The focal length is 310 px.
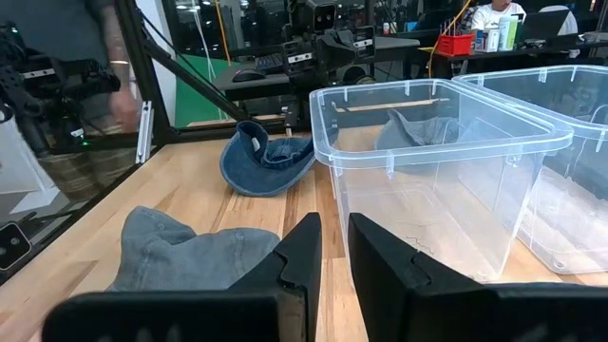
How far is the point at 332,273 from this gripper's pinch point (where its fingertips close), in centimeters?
22.4

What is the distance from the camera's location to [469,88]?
1.185 feet

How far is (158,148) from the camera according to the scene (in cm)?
73.3

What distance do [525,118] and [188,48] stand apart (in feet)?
12.71

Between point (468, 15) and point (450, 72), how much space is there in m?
0.61

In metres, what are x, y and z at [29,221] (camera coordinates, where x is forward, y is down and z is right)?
(0.404, 0.067, -0.372)

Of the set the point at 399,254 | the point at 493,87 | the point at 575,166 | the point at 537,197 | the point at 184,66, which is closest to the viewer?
the point at 399,254

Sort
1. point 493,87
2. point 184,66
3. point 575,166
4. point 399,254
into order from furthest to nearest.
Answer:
point 184,66 > point 493,87 > point 575,166 > point 399,254

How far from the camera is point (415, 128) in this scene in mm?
443

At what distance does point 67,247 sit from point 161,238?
22.3 centimetres

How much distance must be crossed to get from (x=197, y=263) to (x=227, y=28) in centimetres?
365.9

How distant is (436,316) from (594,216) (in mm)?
304

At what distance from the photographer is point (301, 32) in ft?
1.89

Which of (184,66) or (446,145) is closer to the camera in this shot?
(446,145)

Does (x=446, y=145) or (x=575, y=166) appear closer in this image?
(x=446, y=145)

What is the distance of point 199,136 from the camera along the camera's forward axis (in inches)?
30.09

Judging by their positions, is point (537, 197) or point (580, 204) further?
point (537, 197)

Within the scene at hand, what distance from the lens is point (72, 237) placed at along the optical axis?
418 mm

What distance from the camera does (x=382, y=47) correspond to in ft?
3.72

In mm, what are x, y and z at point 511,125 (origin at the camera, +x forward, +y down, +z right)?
(284, -42, 188)

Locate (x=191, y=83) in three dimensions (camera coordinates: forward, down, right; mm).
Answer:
(718, -206, -277)

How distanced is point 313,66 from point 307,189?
217 millimetres

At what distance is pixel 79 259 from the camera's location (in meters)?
0.37

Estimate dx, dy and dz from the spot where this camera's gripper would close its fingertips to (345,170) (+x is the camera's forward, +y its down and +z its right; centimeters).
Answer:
(10.7, -1.9, 1.5)

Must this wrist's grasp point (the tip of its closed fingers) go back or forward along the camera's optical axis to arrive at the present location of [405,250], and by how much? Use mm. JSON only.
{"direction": "back", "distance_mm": 35}

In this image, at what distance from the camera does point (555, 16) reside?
2.50 meters

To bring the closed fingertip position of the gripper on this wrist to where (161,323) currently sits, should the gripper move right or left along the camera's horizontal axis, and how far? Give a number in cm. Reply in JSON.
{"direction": "left", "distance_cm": 2.8}
